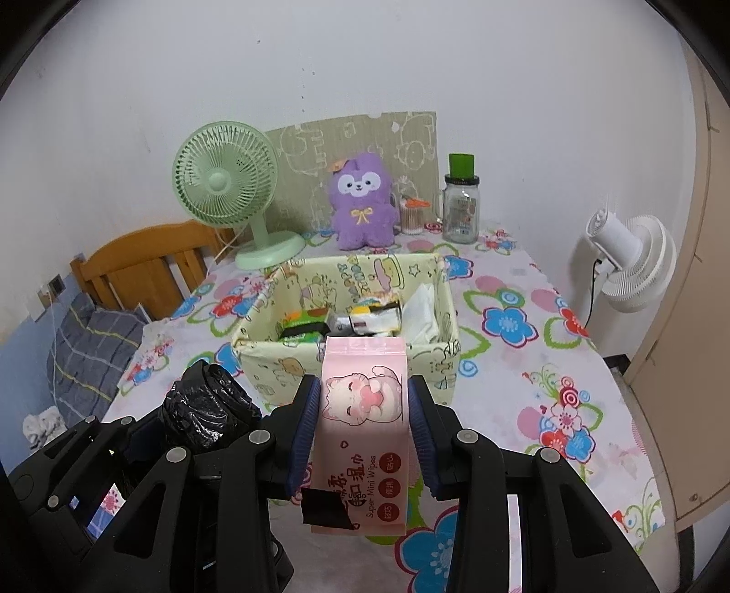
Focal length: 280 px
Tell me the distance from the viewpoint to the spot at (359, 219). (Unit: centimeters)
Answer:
55.2 centimetres
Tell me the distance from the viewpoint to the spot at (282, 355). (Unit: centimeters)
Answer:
22.2 centimetres
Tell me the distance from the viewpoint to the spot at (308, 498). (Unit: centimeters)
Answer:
9.7 centimetres
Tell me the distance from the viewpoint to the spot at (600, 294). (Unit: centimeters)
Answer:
56.9 centimetres
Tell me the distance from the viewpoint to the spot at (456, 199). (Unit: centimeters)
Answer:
50.9 centimetres
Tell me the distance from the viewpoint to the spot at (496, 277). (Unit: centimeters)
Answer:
44.3 centimetres
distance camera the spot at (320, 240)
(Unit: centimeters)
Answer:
65.3 centimetres
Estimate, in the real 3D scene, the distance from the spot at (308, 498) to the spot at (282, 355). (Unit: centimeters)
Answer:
13.9 centimetres
